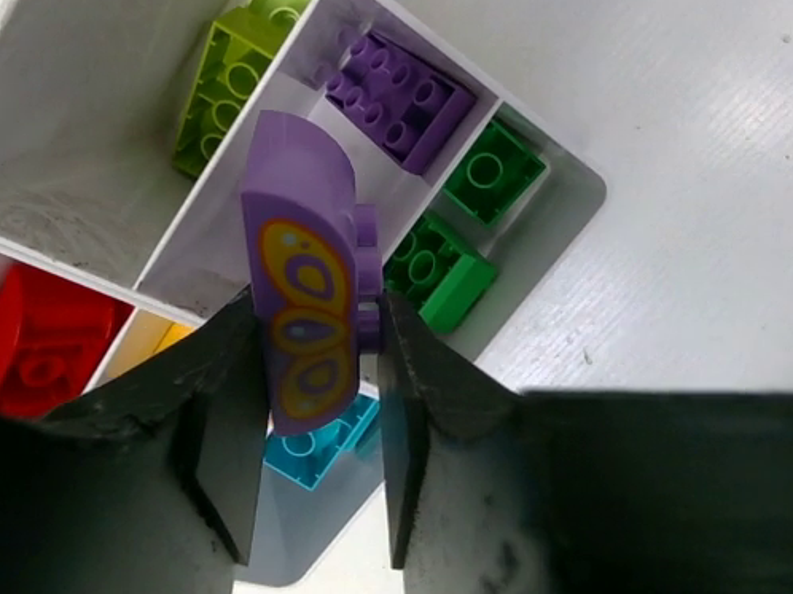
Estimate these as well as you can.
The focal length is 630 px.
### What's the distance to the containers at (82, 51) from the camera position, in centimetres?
15.8 cm

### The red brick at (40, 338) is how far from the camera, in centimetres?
19.2 cm

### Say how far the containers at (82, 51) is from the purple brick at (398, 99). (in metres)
0.101 m

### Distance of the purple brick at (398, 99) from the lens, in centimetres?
21.4 cm

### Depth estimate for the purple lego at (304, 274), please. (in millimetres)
118 mm

